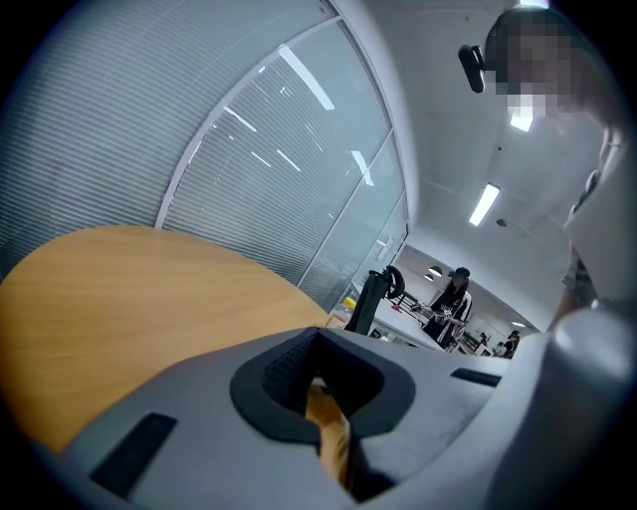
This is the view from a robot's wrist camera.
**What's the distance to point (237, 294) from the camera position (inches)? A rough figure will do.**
18 inches

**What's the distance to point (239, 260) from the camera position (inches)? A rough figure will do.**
27 inches

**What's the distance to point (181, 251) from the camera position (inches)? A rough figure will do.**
18 inches

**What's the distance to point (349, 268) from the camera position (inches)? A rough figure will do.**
77 inches

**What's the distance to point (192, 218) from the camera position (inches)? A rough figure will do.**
23 inches

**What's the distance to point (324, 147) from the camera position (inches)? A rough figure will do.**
34 inches

